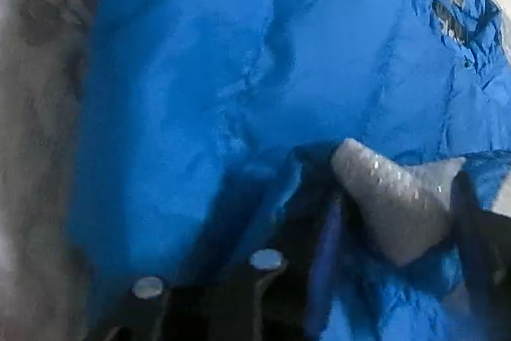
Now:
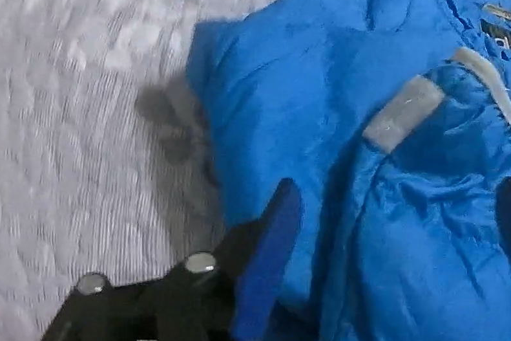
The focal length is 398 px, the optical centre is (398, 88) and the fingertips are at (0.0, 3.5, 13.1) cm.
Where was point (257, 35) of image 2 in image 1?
out of view
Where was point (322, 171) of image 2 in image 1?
[229, 131]
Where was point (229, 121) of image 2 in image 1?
[134, 14]
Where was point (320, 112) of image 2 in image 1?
[251, 44]
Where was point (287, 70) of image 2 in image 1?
out of view
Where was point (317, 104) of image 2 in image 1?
[251, 31]
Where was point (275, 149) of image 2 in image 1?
[181, 76]
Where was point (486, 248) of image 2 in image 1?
[391, 296]
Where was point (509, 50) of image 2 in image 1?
[447, 37]
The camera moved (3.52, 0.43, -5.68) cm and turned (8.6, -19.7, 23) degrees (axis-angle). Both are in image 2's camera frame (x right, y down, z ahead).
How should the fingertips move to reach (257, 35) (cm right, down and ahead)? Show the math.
In image 1: out of view, so can't triangulate
Depth by eye ~ 18.7 cm
Right of the camera ~ -7.0 cm
Down from the camera ~ -2.7 cm
Offset = (right, down, depth) - fingertips = (-7.0, -2.7, 18.7) - (0.0, 3.5, 13.1) = (-7.0, -6.2, 5.6) cm
Would closing now pinch that exact spot? no
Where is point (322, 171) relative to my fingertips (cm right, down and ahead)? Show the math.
In image 1: (229, 131)
Lens distortion: large, but it has little effect on this depth
Corrected for the turn = (229, 131) rotated by (-8.6, 19.7, -23) degrees = (409, 221)
Parallax in x = 409 - 322 = 87 px
Pixels from centre = 409 - 398 = 11 px
Depth = (focal length * move right - pixels from centre * move ahead) / parallax = (398 * 3.52 - 11 * (-5.68)) / 87 = (1400.96 - (-62.48)) / 87 = 1463.44 / 87 = 16.8 cm
Right of the camera = (x - centre x) * depth / focal length = (322 - 398) * 16.8 / 398 = -3.2 cm
Down from the camera = (y - centre y) * depth / focal length = (171 - 88) * 16.8 / 398 = 3.5 cm
Offset = (right, down, depth) - fingertips = (-3.2, 3.5, 16.8) - (0.0, 3.5, 13.1) = (-3.2, 0.0, 3.7) cm
Would closing now pinch that exact spot? no
